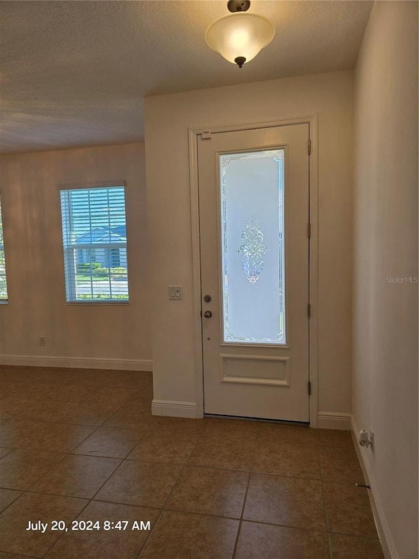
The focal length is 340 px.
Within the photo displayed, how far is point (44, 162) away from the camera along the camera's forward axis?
13.7 feet

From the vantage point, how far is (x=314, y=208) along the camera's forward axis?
8.24 ft

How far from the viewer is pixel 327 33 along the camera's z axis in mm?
1997

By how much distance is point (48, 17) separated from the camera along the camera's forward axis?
180 cm

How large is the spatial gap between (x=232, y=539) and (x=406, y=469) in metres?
0.93

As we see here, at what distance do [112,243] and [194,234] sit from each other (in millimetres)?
1687

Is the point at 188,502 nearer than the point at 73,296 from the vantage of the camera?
Yes

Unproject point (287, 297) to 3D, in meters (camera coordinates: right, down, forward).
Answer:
(0.60, 0.14, 2.62)

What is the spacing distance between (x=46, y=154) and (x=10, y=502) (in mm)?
3691

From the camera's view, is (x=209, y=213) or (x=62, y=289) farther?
(x=62, y=289)

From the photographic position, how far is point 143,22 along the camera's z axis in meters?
1.86

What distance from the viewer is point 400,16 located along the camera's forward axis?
1285 mm

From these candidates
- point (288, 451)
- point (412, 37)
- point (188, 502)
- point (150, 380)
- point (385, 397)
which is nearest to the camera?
point (412, 37)

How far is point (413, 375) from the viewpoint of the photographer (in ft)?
3.84

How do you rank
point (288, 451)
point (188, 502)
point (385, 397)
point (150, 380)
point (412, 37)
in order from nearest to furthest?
point (412, 37)
point (385, 397)
point (188, 502)
point (288, 451)
point (150, 380)

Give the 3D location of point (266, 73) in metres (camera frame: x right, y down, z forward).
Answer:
(0.41, -1.47, 2.43)

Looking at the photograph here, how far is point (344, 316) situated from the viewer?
2.53m

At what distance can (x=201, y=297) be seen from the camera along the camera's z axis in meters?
2.79

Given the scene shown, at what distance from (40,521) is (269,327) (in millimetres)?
1862

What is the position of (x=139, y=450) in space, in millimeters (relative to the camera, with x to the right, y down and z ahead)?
(-503, 1221, 2426)

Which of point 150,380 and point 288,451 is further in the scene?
point 150,380

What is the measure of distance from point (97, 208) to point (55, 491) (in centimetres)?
298

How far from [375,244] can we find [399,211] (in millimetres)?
425
